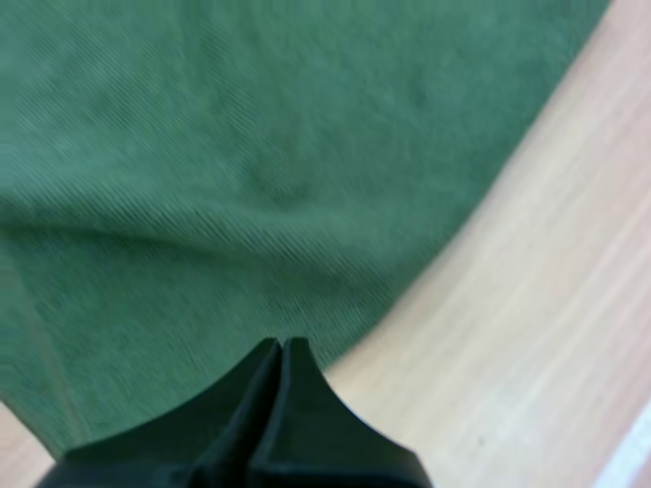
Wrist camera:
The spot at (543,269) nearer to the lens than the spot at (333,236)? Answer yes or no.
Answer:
No
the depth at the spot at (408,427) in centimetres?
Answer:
17.9 centimeters
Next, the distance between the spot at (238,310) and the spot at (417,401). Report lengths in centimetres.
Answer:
9.1 centimeters
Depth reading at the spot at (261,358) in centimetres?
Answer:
9.7 centimeters
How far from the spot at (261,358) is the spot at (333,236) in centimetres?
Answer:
7.2 centimeters
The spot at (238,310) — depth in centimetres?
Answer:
17.0 centimeters
